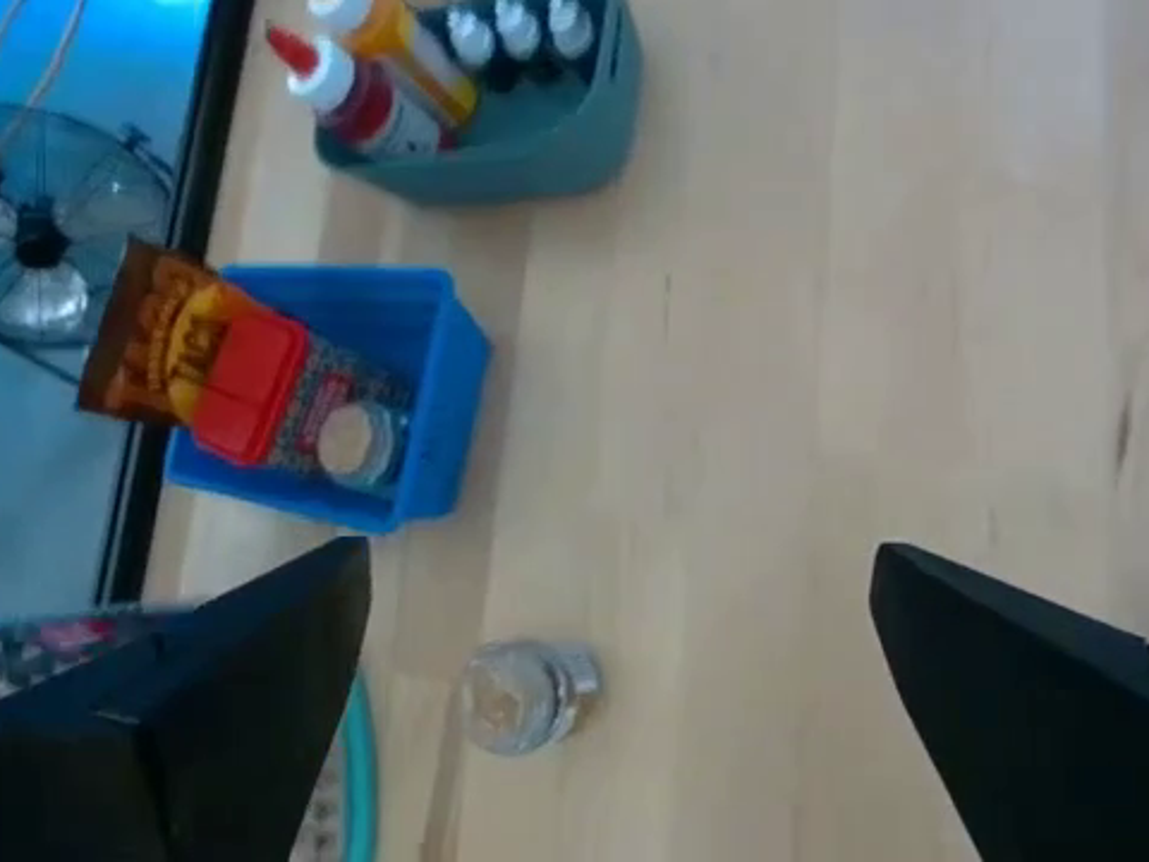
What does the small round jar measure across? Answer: About 0.04 m across.
